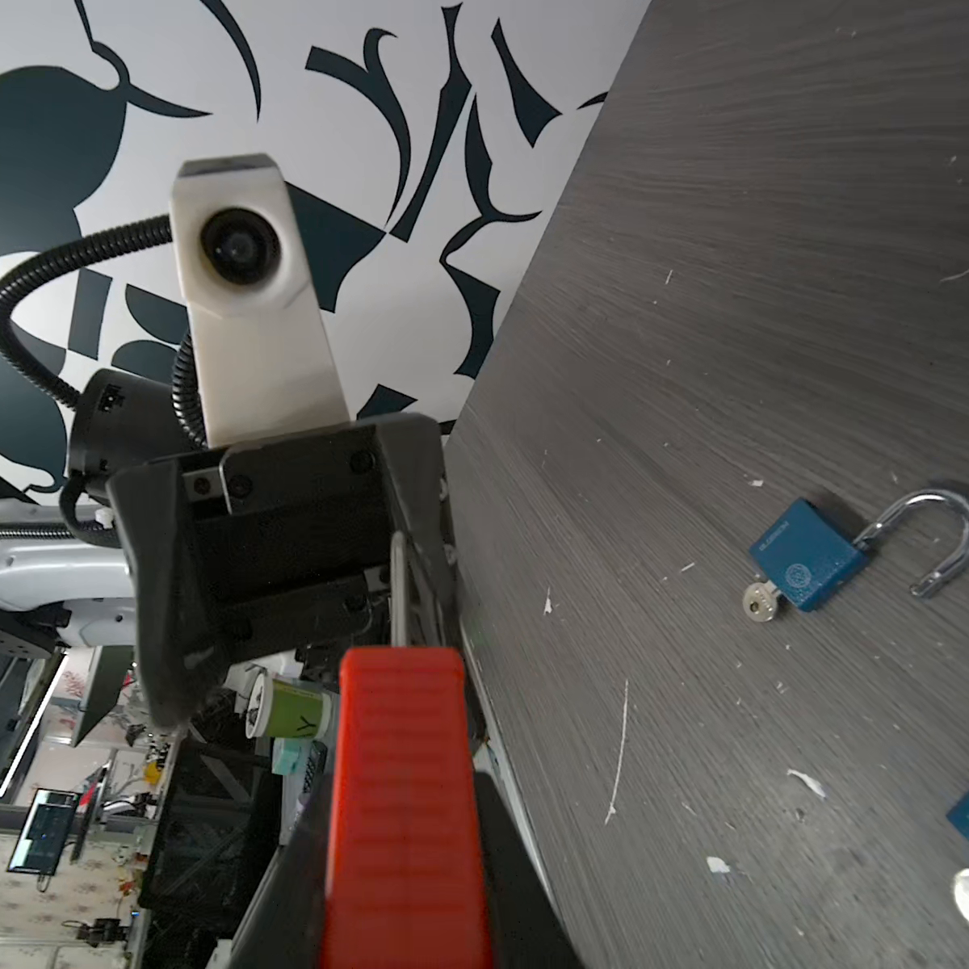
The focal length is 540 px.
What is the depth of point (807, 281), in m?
0.29
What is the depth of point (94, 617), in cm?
43.6
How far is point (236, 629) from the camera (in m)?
0.18
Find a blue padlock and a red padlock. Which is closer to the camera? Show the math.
Blue padlock: at (805, 564), depth ~ 24.4 cm
Red padlock: at (401, 798), depth ~ 7.2 cm
Comparison: 7.2 < 24.4
Closer to the camera: red padlock
